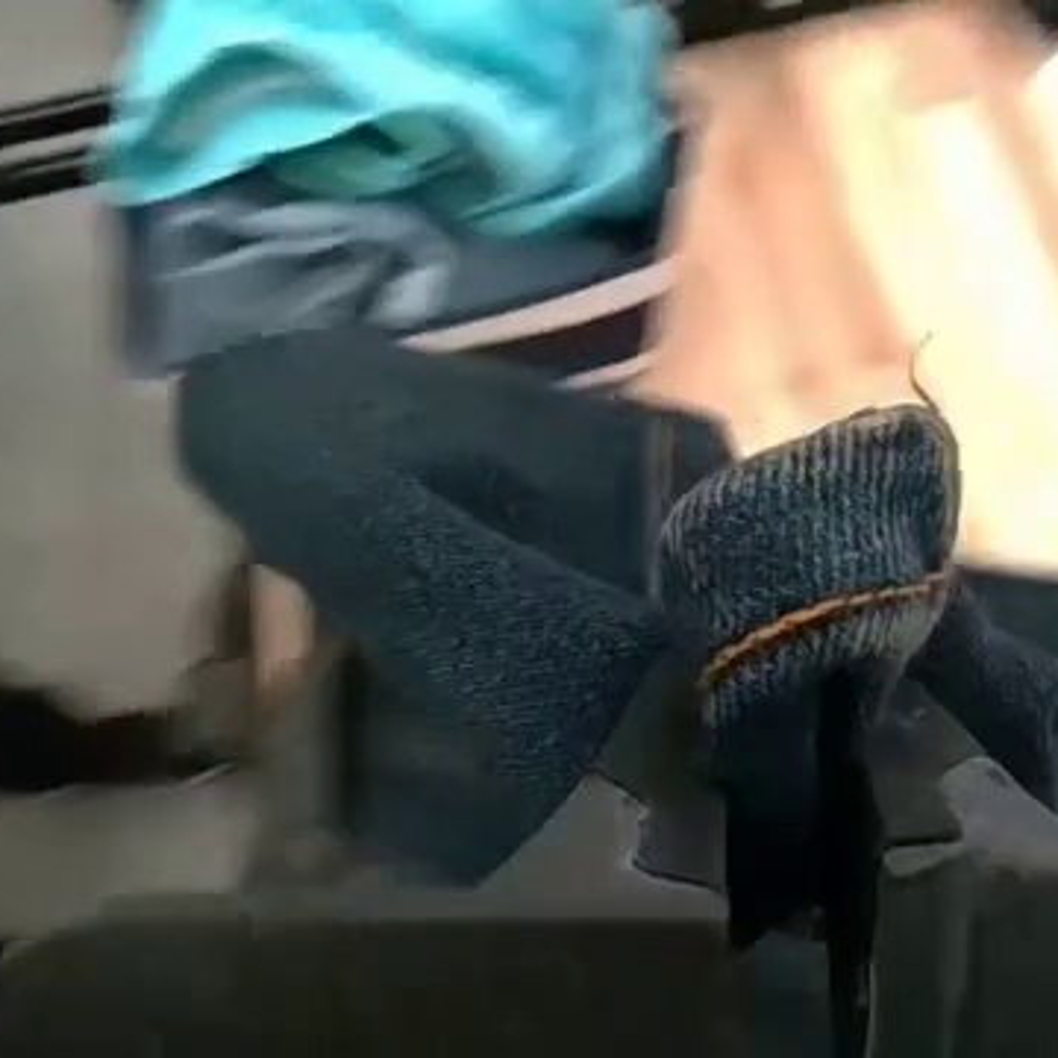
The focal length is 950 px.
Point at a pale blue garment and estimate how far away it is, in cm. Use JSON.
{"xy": [474, 104], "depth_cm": 42.6}
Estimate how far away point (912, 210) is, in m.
0.622
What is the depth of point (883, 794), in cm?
7.0
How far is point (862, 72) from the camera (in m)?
0.674
